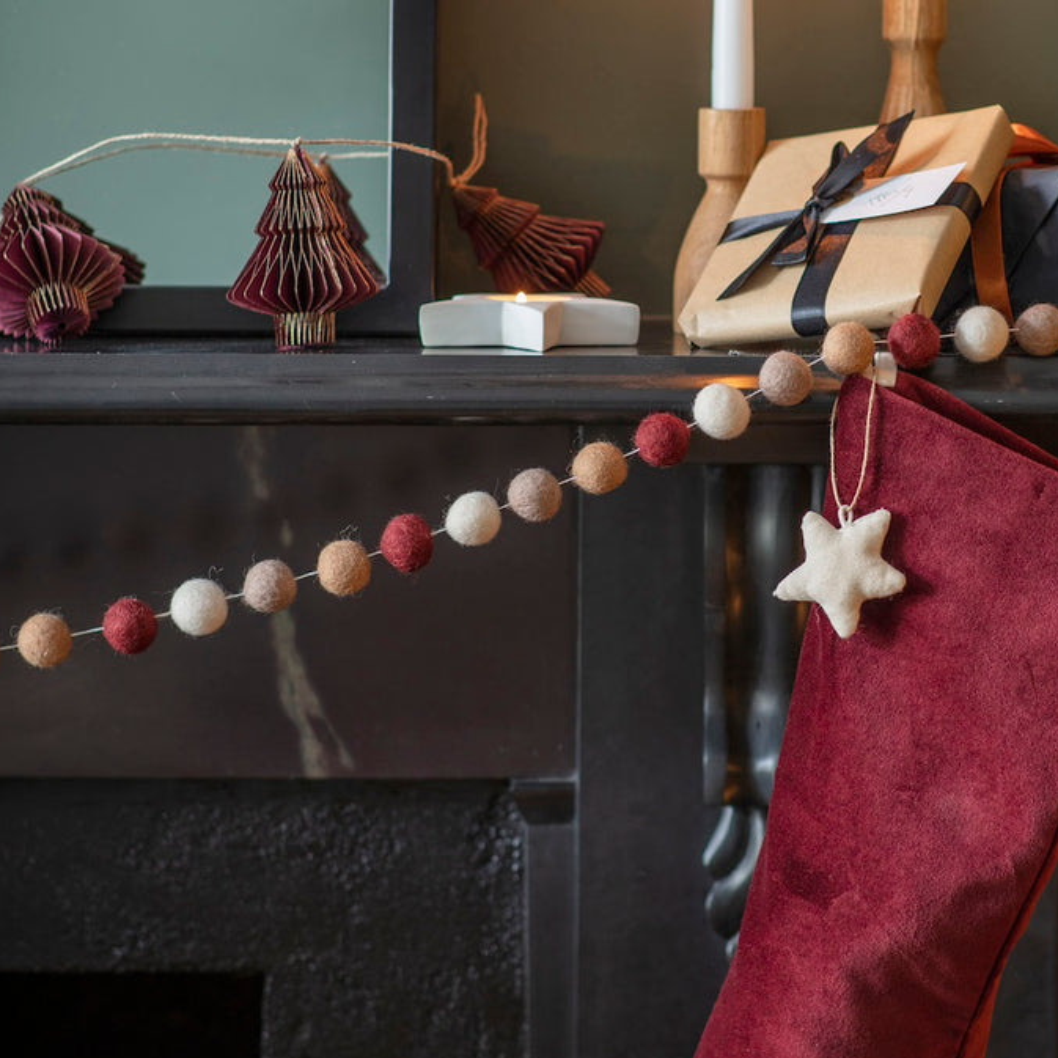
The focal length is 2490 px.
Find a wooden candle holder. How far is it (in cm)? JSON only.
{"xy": [720, 187], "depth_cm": 124.4}
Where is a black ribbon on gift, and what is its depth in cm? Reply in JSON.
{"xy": [819, 233], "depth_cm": 116.1}
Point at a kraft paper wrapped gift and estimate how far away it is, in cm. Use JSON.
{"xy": [868, 246], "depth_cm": 114.1}
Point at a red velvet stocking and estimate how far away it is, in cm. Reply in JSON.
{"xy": [895, 970], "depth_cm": 111.0}
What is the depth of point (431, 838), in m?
1.328
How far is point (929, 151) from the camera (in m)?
1.161
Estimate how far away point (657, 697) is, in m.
1.273
